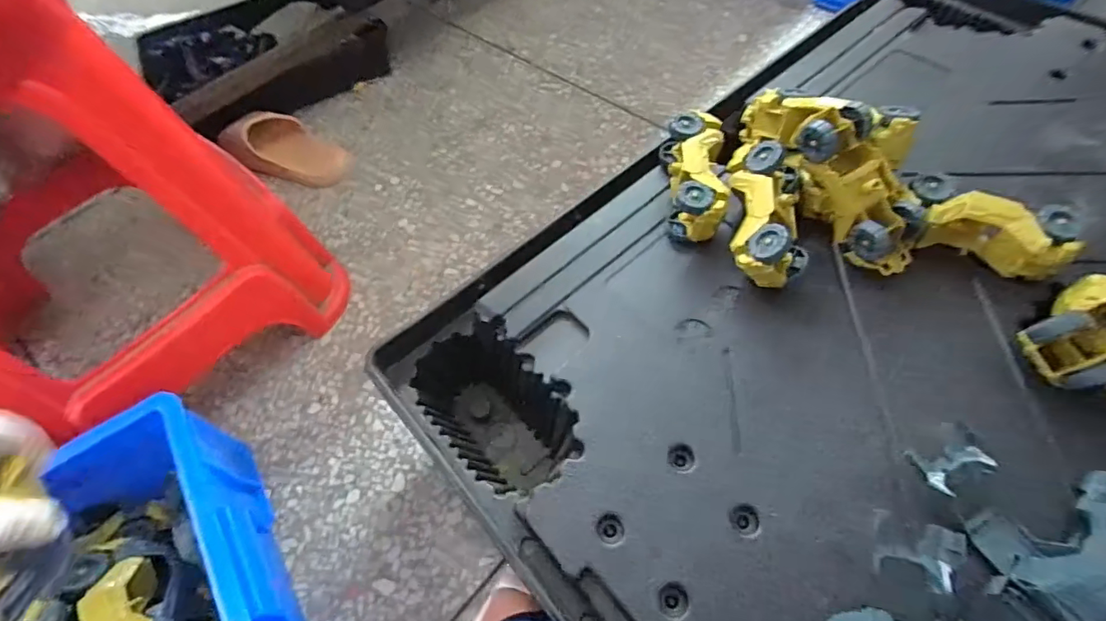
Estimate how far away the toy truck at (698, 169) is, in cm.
59.1
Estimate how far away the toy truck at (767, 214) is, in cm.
54.8
